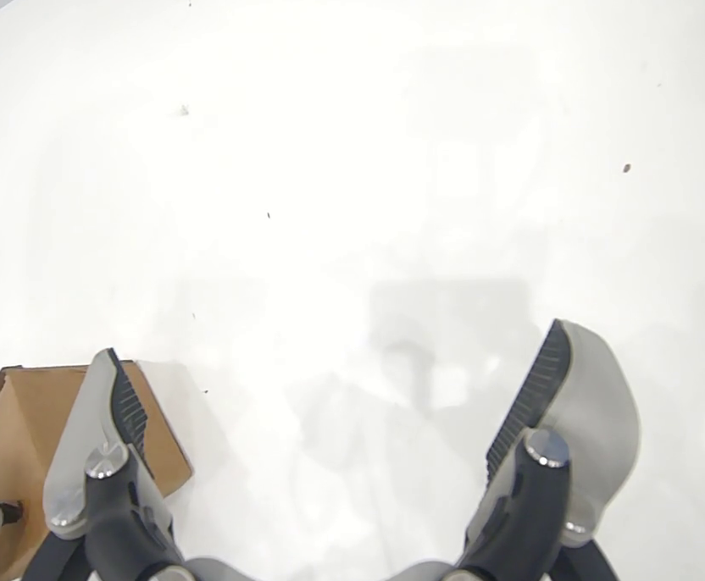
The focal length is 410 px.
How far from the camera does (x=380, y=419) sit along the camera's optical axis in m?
0.197

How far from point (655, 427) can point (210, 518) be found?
22.1 cm

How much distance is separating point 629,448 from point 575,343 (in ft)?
0.072

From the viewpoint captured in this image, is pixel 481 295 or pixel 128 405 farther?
pixel 481 295

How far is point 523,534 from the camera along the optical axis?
0.222 ft

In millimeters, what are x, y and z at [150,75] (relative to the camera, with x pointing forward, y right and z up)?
(289, -140, 153)

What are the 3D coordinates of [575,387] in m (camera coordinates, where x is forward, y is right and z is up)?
(0.079, 0.043, -0.018)

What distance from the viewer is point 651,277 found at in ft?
0.563

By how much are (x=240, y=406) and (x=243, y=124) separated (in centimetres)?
16.9

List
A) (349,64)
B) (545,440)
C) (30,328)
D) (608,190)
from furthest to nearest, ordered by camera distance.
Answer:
(30,328), (349,64), (608,190), (545,440)

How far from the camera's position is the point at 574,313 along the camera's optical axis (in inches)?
7.01

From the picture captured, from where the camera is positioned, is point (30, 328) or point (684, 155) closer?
point (684, 155)

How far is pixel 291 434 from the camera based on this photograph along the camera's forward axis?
0.212m

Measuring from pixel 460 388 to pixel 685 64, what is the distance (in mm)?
161

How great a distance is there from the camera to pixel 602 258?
17.9cm

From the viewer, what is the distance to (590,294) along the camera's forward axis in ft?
0.583

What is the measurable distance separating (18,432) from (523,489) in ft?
0.715

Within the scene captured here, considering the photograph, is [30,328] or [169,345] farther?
[30,328]

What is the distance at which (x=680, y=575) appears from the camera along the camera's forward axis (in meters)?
0.150

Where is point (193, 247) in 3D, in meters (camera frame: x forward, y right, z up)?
(0.253, -0.096, 0.027)

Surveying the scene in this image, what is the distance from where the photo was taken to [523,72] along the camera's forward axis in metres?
0.202

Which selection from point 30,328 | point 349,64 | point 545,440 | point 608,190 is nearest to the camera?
point 545,440

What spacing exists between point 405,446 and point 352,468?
29mm
